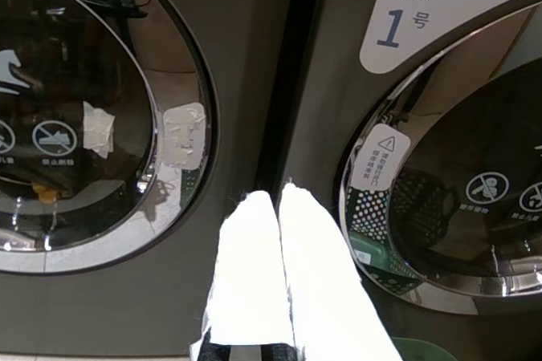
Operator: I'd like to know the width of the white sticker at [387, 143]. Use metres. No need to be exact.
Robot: ~0.05 metres
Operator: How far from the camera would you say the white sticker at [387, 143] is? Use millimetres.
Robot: ~610 millimetres
